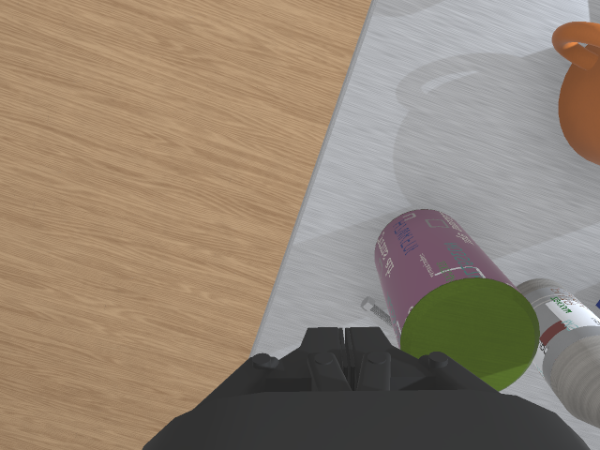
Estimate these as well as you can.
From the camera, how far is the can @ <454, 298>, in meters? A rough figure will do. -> 0.21 meters
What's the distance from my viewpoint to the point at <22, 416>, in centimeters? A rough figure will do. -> 146 centimeters
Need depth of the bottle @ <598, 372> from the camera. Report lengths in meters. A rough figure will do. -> 0.24 meters
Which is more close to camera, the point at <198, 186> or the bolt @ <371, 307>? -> the bolt @ <371, 307>
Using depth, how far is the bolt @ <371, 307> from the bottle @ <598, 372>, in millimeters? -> 143 millimeters
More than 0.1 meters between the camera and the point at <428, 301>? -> yes
